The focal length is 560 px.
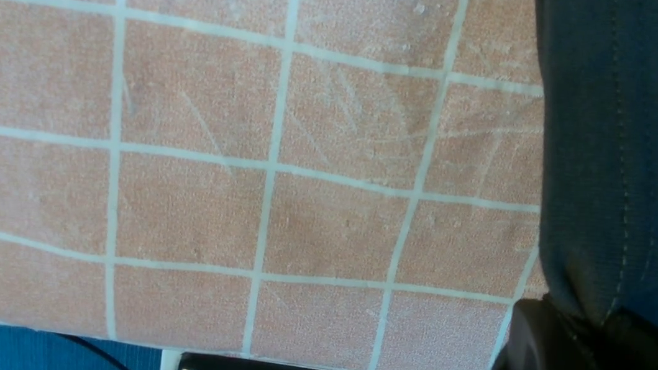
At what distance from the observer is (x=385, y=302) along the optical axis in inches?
8.25

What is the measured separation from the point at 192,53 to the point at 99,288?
9.3cm

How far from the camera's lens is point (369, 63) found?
174 millimetres

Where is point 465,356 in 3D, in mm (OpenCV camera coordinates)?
(54, 69, 221)

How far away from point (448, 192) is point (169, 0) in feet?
0.35

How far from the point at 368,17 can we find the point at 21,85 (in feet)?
0.35

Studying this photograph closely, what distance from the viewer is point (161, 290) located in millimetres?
205

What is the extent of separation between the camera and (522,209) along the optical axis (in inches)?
7.67

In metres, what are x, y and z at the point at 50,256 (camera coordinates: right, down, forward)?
(-0.097, 0.025, 0.199)

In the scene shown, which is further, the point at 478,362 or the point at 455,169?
the point at 478,362

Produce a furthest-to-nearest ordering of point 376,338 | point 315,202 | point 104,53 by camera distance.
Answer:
1. point 376,338
2. point 315,202
3. point 104,53

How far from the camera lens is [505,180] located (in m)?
0.19

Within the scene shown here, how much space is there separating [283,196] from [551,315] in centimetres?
10.6

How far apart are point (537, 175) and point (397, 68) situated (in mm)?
61

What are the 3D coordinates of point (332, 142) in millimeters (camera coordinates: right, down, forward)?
(1, -14, 184)

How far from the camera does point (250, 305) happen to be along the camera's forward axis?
0.683 ft

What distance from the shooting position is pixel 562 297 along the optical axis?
11.1 cm

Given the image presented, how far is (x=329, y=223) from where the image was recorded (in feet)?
0.64

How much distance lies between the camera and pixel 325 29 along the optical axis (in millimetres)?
169

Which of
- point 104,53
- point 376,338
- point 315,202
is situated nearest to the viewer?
point 104,53

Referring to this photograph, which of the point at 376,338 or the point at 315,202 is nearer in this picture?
the point at 315,202
